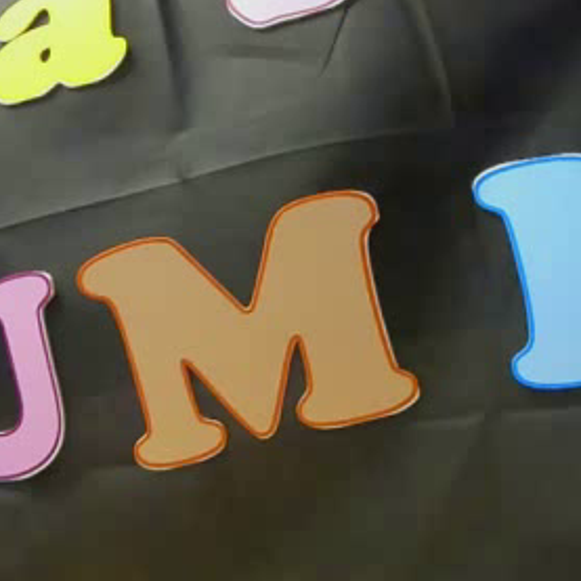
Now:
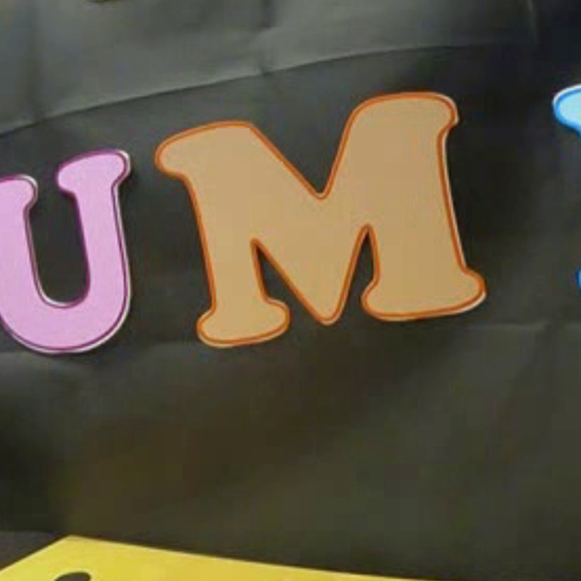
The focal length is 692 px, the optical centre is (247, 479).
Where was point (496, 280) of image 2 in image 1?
[428, 377]
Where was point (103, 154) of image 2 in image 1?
[26, 276]
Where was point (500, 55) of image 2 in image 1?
[417, 141]
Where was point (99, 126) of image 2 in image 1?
[20, 246]
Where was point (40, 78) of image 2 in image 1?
out of view
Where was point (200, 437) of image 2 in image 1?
[148, 557]
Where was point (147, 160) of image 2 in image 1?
[70, 282]
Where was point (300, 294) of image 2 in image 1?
[235, 411]
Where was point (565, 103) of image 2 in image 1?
[484, 186]
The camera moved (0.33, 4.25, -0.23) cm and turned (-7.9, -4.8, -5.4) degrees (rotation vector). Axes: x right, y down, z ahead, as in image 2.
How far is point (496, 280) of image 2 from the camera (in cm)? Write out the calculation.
Match in image 1: (428, 377)
Lens distortion: too large to triangulate
Depth ≈ 68.1 cm
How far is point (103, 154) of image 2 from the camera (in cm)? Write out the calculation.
Match in image 1: (26, 276)
Lens distortion: too large to triangulate
Depth ≈ 81.3 cm
